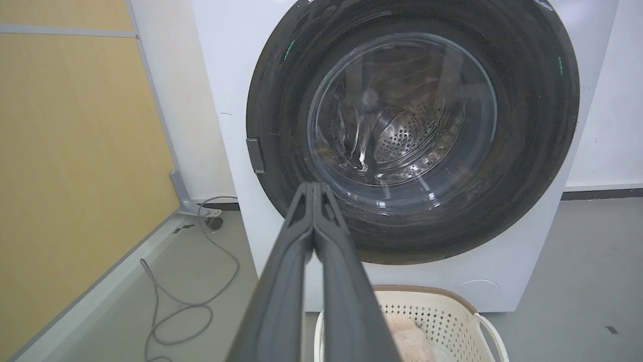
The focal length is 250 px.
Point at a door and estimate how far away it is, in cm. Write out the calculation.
Position in the image: (527, 151)
Edge pixels: (246, 132), (573, 132)
Size in pixels = 573 - 246 = 327 px
Actual size: about 48.1 cm
Depth = focal length * actual size / size in pixels = 250 * 48.1 / 327 = 36.8 cm
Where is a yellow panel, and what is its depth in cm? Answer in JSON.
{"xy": [75, 176], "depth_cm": 67.4}
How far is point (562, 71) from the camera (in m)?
0.301
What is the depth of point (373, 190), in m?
0.494
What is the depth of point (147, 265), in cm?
87.5
